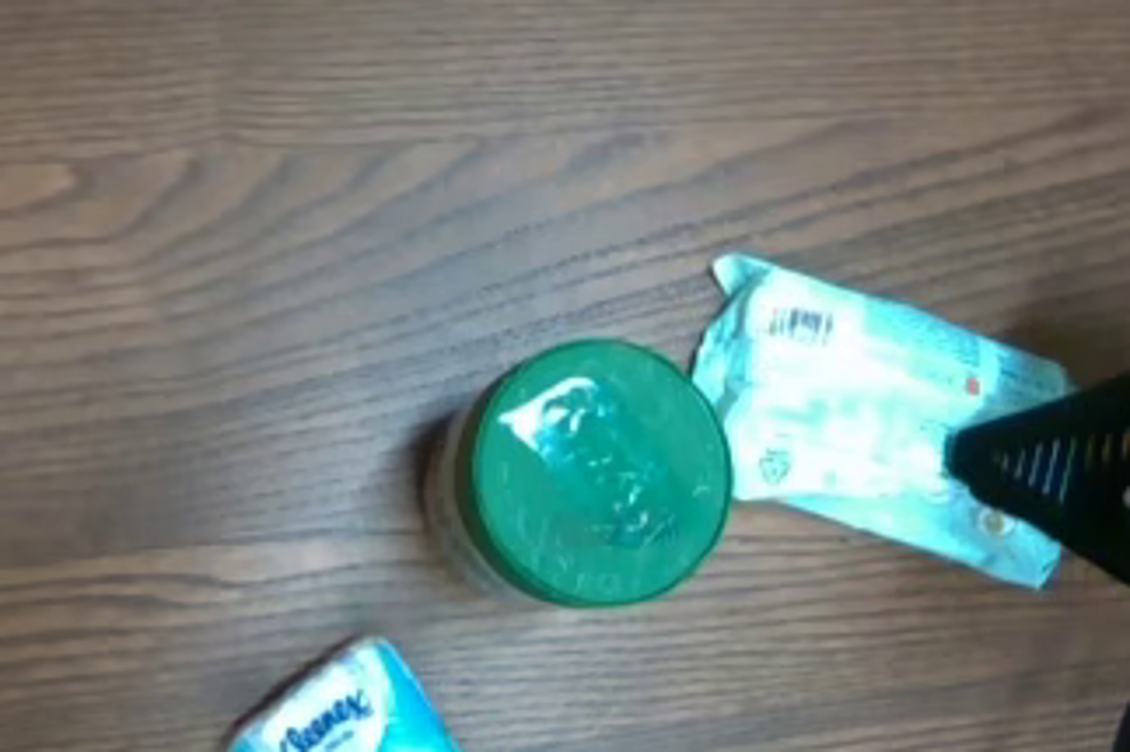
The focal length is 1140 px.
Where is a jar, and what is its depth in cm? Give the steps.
Pixel: (578, 470)
Endpoints: (490, 388), (680, 579)
Size in pixels = sqrt((680 - 490)^2 + (579 - 388)^2) = 269 px
Physical size: about 6.5 cm
Depth = focal length * physical size / size in pixels = 1140 * 6.5 / 269 = 27.5 cm
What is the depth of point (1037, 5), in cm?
42.1
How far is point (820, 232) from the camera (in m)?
0.389
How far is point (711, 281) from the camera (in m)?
0.380
